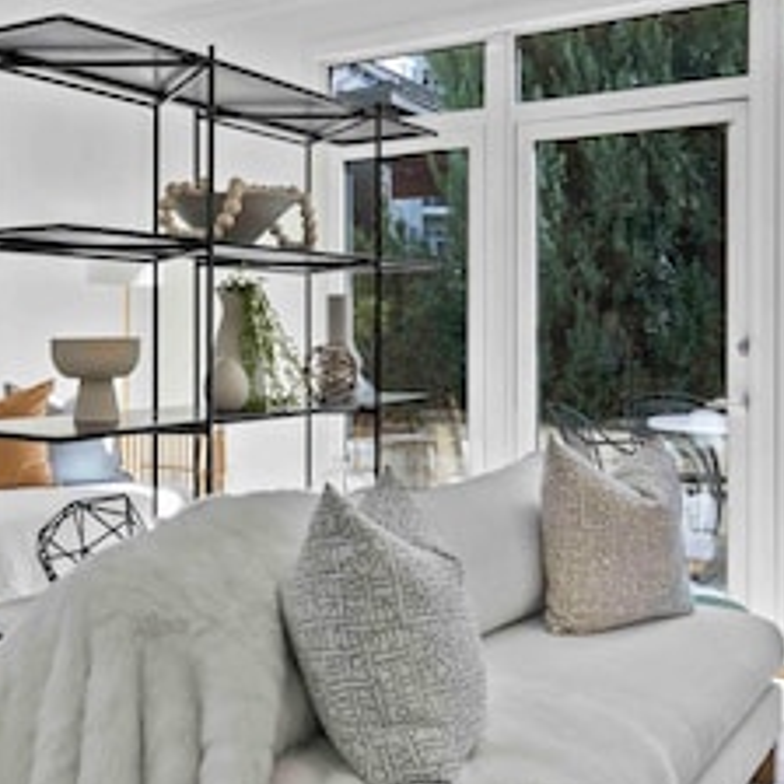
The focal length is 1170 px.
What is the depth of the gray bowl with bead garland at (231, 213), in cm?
277.5
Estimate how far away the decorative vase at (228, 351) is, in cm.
278.3
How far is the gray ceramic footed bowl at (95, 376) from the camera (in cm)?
261.9
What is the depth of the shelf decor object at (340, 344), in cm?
310.9
